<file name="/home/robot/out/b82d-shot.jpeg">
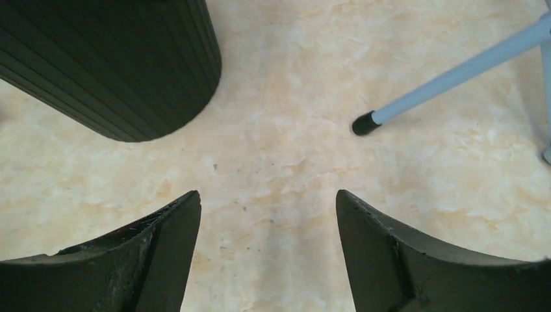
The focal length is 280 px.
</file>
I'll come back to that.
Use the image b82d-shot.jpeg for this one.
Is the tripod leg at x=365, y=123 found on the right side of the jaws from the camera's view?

Yes.

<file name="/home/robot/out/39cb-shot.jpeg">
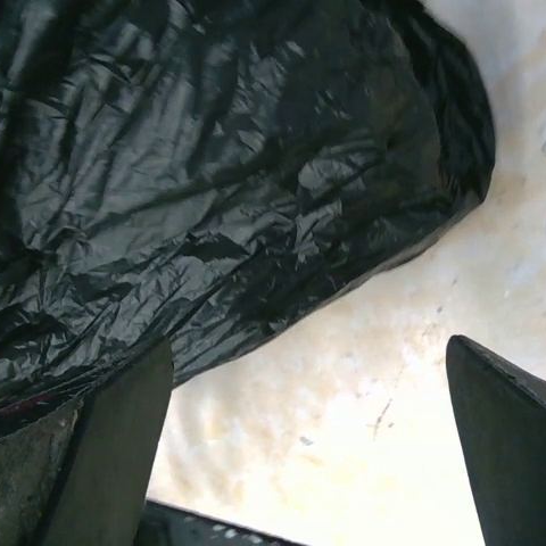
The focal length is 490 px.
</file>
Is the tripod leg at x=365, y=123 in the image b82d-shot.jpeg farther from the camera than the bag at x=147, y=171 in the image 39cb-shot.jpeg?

Yes.

